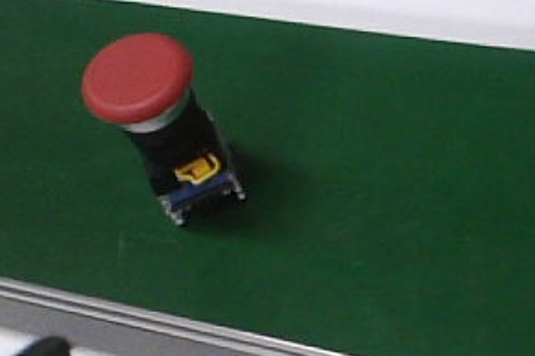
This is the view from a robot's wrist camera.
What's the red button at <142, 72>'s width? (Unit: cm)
3.6
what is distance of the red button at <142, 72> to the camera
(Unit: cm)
30.1
